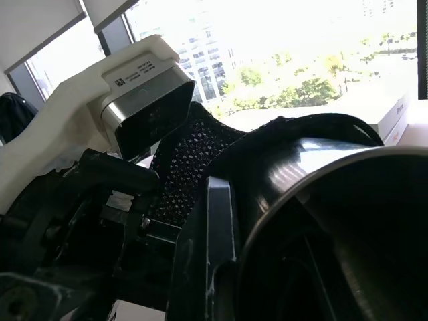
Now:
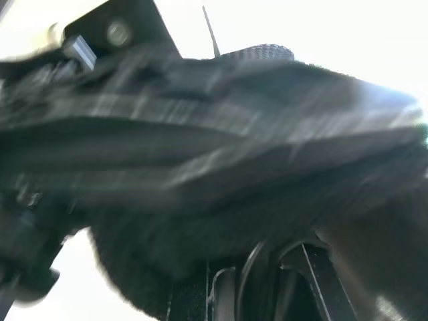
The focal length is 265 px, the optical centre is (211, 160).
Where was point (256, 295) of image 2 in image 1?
on the gripper
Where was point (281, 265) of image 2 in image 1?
on the gripper
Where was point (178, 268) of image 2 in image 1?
on the gripper
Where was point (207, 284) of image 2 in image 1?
on the gripper
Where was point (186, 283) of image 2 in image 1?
on the gripper
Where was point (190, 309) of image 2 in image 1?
on the gripper
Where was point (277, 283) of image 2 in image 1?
on the gripper
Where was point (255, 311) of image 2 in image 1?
on the gripper
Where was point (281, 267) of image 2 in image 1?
on the gripper
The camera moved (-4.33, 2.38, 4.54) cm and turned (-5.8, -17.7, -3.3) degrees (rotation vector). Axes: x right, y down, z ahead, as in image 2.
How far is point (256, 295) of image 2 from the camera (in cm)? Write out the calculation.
In image 1: it moves with the camera, so can't triangulate
Depth by eye ≈ 6.6 cm
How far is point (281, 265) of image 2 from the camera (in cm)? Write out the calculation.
In image 1: it moves with the camera, so can't triangulate
Depth by eye ≈ 6.8 cm
